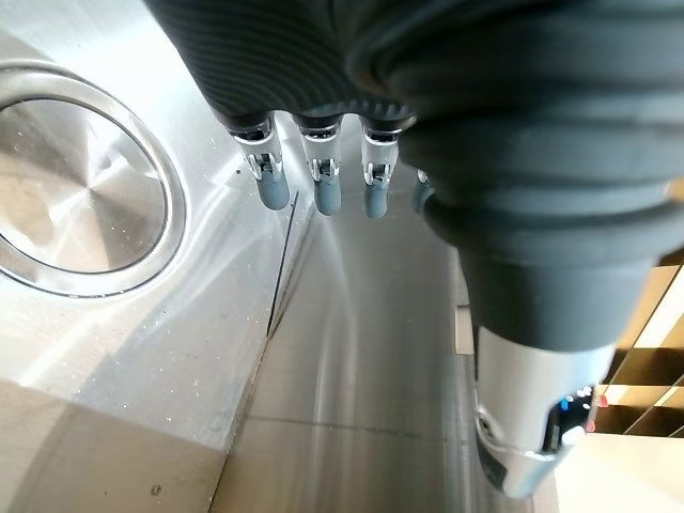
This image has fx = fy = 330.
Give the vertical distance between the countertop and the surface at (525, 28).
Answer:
9.7 inches
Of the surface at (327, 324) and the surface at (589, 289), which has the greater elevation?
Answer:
the surface at (589, 289)
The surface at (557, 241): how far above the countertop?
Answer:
9.8 inches
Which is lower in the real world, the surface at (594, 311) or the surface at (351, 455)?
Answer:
the surface at (351, 455)
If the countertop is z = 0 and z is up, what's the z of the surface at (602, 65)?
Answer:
10.0 inches
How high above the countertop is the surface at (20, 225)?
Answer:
0.0 inches
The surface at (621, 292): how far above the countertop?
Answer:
10.2 inches
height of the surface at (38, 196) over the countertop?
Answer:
0.0 inches
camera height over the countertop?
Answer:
9.4 inches
